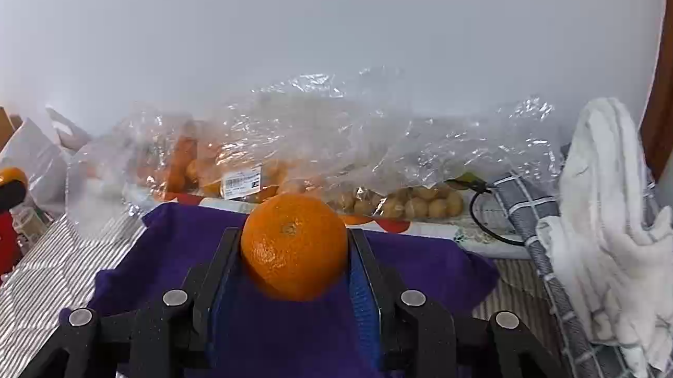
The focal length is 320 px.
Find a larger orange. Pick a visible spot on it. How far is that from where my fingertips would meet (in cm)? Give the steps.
Where the fingertips would meet: pixel (296, 243), depth ≈ 12.9 cm
Larger orange: pixel (294, 241), depth ≈ 10.2 cm
Forward = object depth - fingertip depth = 10.2 - 12.9 = -2.7 cm
Right of the fingertips ≈ -0.1 cm
Down from the fingertips ≈ -0.8 cm
Distance = √(forward² + right² + down²) = √((-2.7)² + (-0.1)² + (-0.8)²) = 2.8 cm
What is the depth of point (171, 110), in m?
0.50
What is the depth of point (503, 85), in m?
0.33
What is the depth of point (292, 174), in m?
0.39
